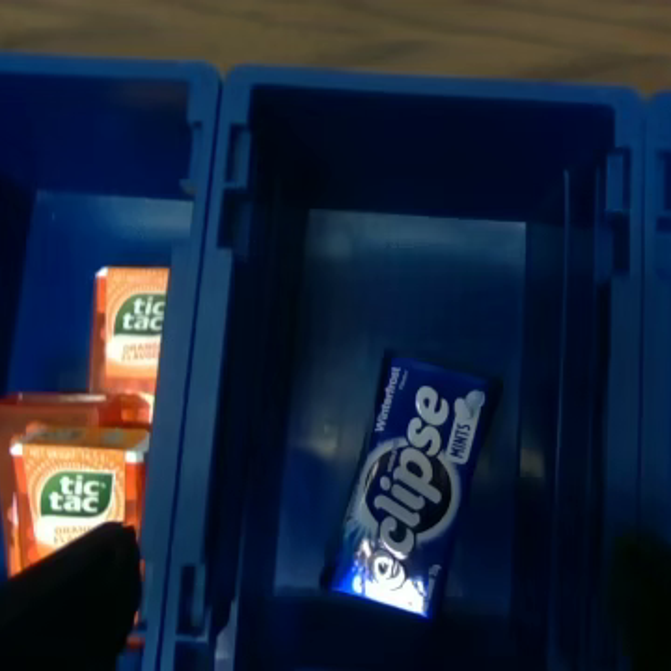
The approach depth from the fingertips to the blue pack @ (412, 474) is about 0.08 m.
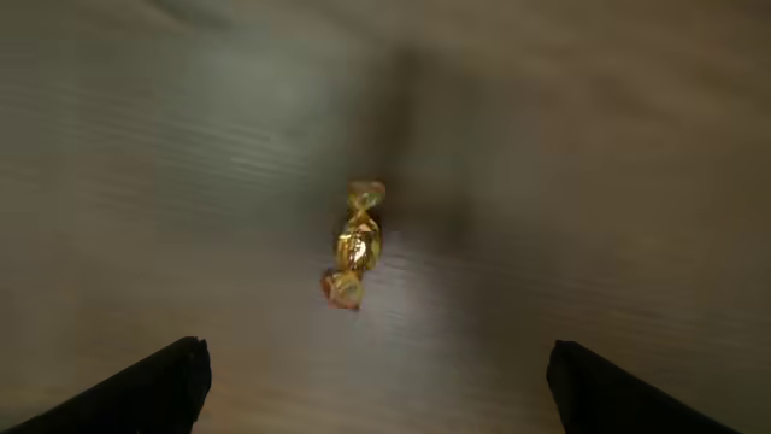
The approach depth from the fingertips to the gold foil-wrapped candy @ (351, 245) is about 0.07 m.
